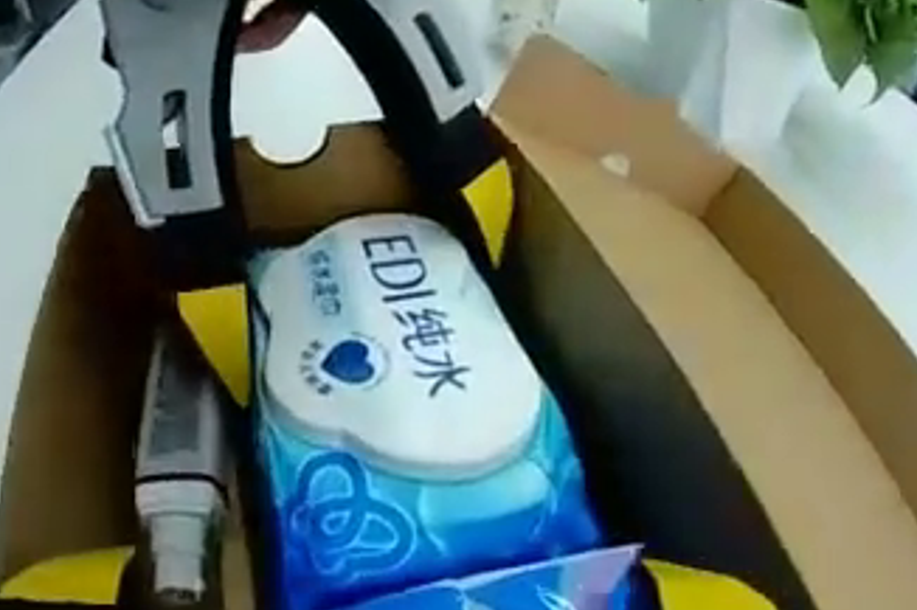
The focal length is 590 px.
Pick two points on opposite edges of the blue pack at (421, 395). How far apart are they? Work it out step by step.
Physical size ≈ 7.8 cm
Opposite edges: (256, 437), (532, 367)
Apparent size = √((532 - 256)² + (437 - 367)²) = 285 px
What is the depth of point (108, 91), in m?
0.47
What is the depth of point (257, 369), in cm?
17.1
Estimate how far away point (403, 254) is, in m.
0.20
